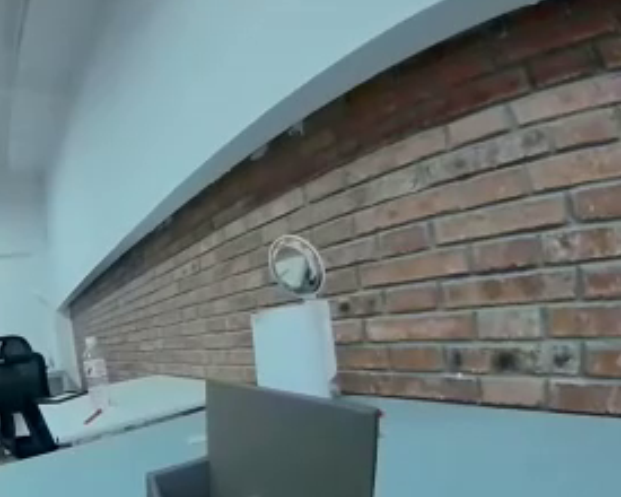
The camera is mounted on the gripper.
* **the surface at x=366, y=471 distance from lens:** 0.1 m
* **the surface at x=16, y=290 distance from lens:** 2.8 m
* **the surface at x=197, y=360 distance from lens:** 1.2 m
* **the surface at x=68, y=272 distance from lens:** 2.3 m
* **the surface at x=28, y=168 distance from lens:** 3.2 m
* **the surface at x=3, y=166 distance from lens:** 3.0 m
